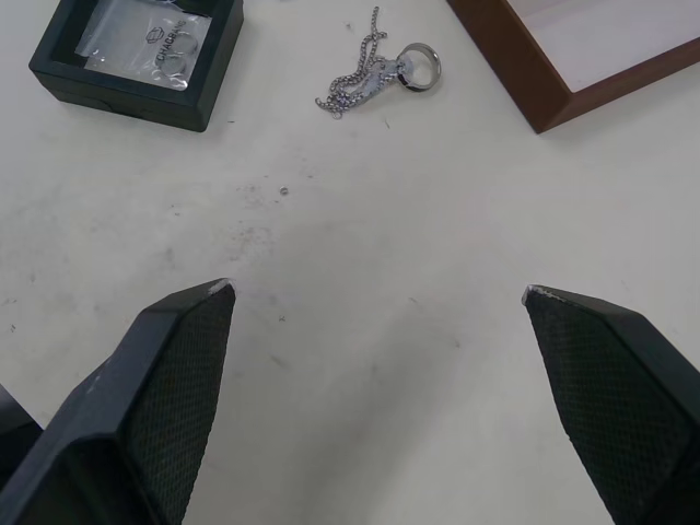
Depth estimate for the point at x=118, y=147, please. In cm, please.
17.5 centimetres

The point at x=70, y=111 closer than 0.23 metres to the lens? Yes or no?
yes

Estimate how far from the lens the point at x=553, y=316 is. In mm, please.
91 millimetres

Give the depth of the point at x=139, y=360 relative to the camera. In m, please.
0.064 metres

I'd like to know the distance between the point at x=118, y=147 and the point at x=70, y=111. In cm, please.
2.7 centimetres

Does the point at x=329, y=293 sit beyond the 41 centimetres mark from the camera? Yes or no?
no

